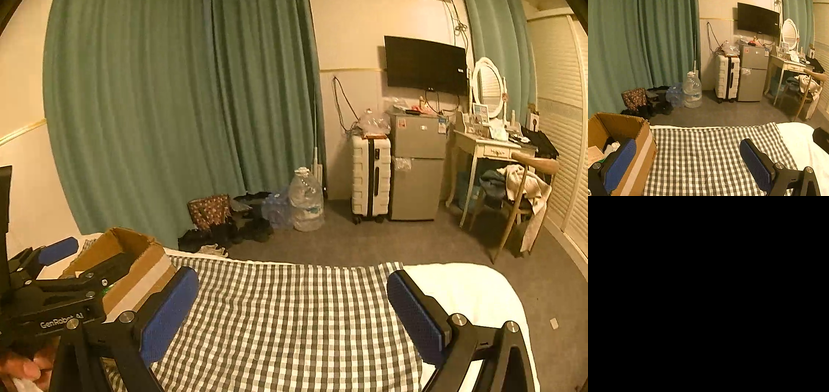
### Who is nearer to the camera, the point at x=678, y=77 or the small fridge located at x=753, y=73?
small fridge located at x=753, y=73

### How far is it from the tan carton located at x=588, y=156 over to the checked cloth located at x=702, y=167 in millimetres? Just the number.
349

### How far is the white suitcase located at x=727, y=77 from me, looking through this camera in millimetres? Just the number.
1580

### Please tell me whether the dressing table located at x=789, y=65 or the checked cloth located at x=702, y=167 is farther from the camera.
dressing table

